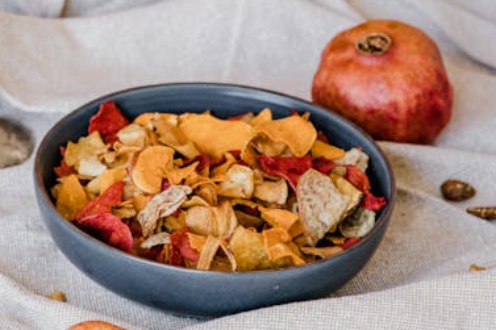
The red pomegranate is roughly 8 cm across.
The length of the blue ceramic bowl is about 18 cm.
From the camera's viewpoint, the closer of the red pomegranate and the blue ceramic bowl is the blue ceramic bowl.
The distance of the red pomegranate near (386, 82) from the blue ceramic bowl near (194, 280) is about 23 cm.
